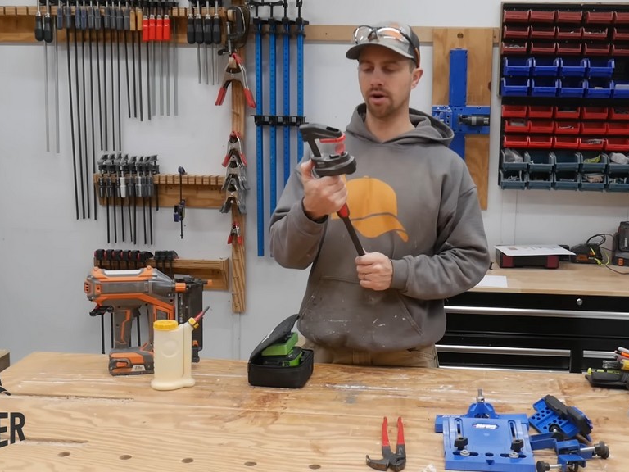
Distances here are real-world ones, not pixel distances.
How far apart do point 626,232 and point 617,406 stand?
2.14 m

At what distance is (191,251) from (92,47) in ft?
3.83

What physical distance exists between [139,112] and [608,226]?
249cm

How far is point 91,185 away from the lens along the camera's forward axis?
162 inches

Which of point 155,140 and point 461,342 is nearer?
point 461,342

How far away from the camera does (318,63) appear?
3.90 meters

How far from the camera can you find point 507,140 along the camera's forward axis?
3.76 metres

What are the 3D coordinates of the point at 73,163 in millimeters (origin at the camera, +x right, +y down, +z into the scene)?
(-1272, -383, 4091)

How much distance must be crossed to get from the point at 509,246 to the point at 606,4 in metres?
1.27

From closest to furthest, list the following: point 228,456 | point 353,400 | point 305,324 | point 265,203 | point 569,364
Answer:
point 228,456 < point 353,400 < point 305,324 < point 569,364 < point 265,203

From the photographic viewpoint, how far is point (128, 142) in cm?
403

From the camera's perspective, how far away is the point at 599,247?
3.84 m

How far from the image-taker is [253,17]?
382cm

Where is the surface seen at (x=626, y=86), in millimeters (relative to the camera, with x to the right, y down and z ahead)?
(1504, -720, 3621)

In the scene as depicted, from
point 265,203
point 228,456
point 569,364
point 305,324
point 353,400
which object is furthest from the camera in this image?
point 265,203

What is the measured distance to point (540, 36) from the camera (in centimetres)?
364

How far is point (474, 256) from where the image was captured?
83.5 inches

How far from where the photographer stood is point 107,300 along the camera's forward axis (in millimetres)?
2196

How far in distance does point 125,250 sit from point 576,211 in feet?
7.76

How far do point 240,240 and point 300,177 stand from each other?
2.04 meters

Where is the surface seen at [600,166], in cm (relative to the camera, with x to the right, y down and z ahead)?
(140, -34, 370)

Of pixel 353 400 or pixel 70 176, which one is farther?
pixel 70 176

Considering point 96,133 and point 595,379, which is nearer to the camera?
point 595,379
